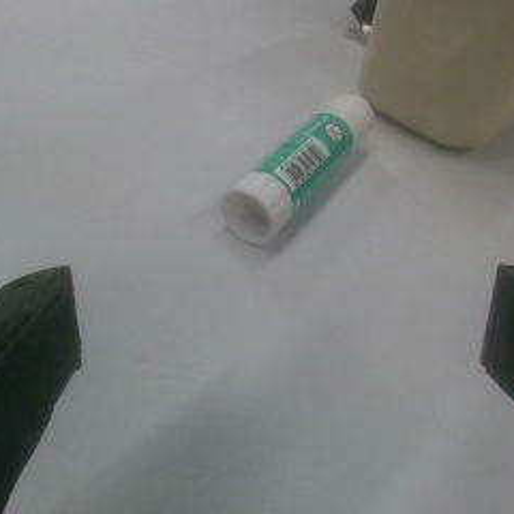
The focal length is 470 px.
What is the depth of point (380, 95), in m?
0.25
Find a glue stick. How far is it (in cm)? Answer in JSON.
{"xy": [277, 187], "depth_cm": 17.5}
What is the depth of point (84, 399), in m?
0.14
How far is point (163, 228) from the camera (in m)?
0.19
